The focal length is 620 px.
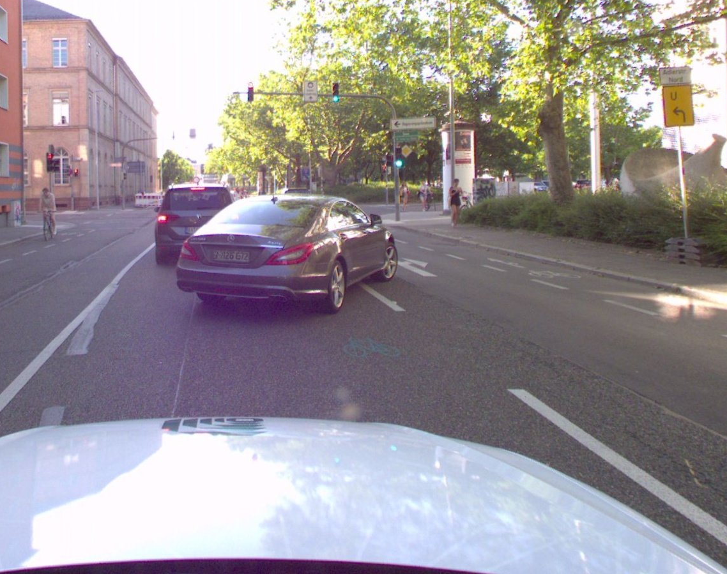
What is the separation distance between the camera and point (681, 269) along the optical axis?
12.2 m

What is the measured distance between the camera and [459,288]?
9.87m

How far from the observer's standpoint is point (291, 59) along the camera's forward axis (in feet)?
157

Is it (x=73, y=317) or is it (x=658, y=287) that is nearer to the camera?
(x=73, y=317)

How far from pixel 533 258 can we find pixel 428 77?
38357 mm

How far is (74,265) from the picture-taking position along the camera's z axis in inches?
463

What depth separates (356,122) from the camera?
59664 mm

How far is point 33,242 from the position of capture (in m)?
17.4

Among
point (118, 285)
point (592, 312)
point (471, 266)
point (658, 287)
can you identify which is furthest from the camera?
point (471, 266)

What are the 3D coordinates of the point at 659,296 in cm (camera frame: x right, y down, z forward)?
(384, 2, 998)

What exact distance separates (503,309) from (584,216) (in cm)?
886

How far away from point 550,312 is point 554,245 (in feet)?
26.8

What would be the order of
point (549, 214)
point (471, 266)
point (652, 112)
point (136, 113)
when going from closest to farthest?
1. point (471, 266)
2. point (549, 214)
3. point (652, 112)
4. point (136, 113)

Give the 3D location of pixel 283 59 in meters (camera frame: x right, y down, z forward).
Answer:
(-6.09, -17.05, 45.62)

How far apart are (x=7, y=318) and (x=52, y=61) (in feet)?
130

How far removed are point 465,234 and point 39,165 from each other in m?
32.9

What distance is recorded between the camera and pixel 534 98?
18728 millimetres

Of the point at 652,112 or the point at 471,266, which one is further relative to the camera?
the point at 652,112

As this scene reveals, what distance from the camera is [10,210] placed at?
22.8m

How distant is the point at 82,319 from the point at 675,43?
17983 mm

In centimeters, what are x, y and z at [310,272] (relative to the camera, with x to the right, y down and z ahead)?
(-64, -16, 699)

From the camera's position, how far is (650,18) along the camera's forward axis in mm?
18790

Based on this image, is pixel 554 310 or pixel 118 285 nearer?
pixel 554 310
